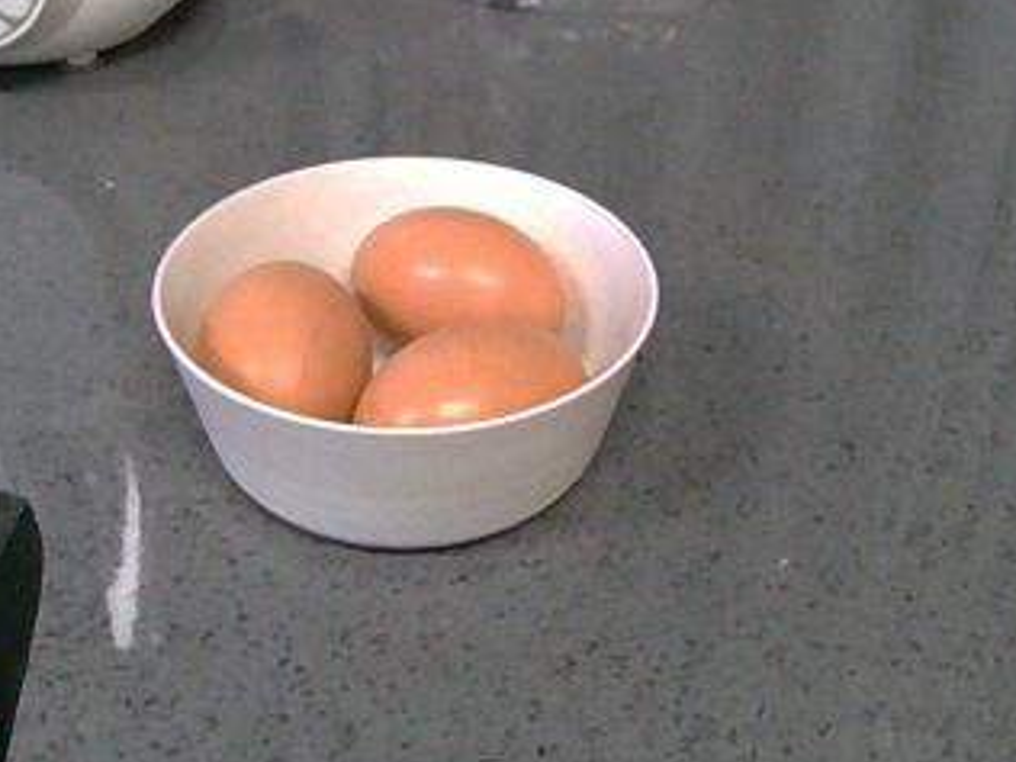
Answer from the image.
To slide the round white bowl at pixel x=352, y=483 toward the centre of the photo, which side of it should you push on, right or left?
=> Left
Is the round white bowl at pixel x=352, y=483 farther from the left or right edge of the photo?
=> Right
